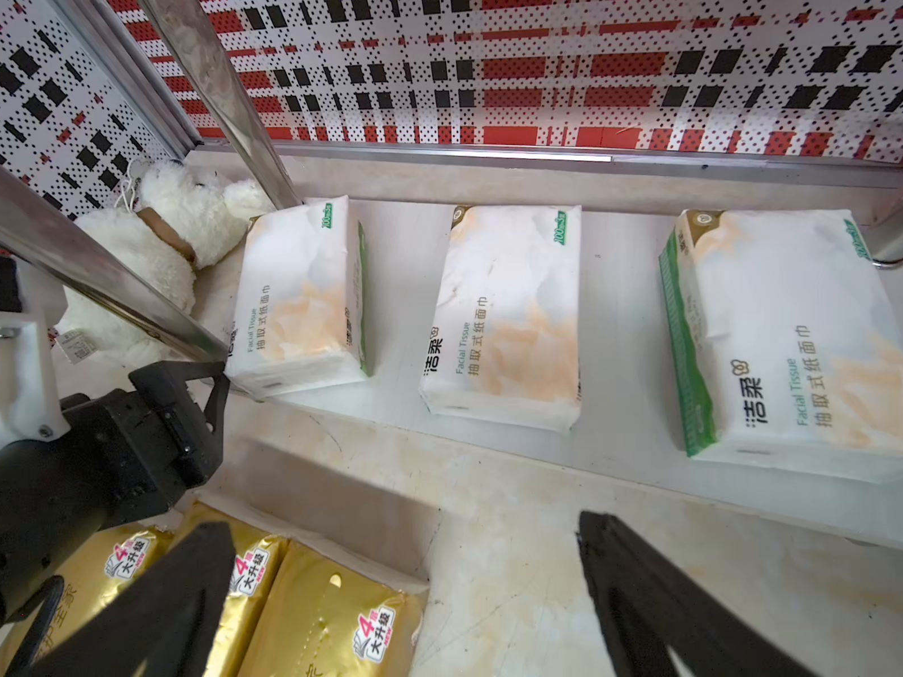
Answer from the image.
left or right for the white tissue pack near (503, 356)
right
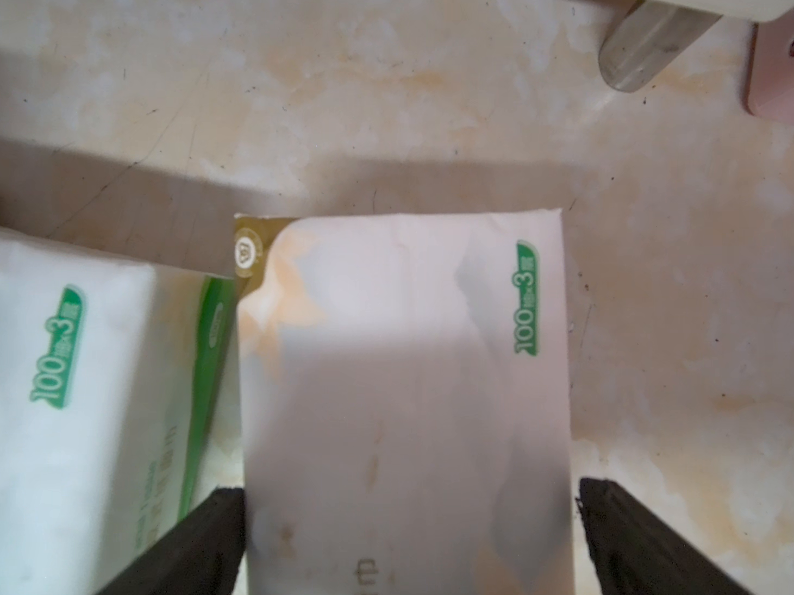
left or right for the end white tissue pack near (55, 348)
left
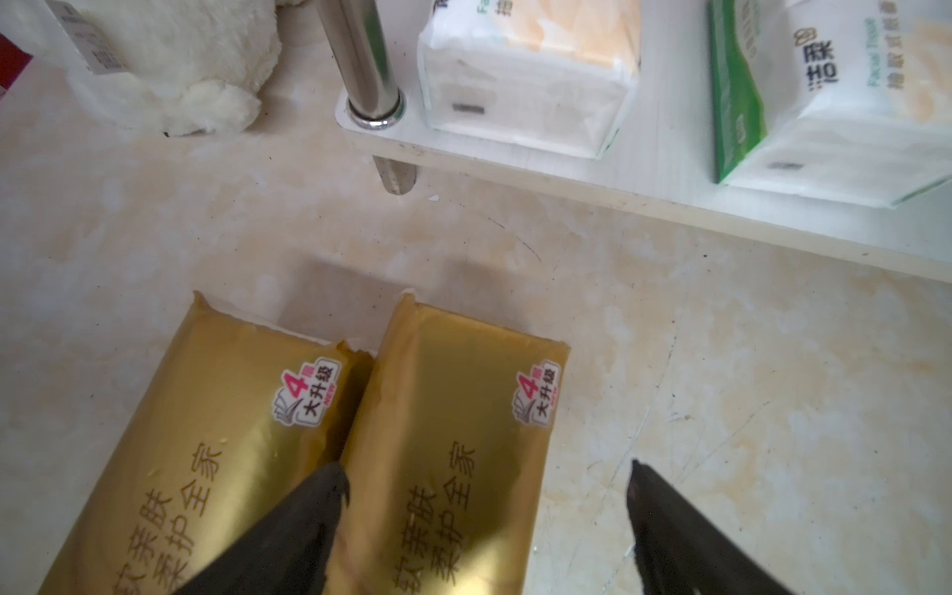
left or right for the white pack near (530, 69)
right
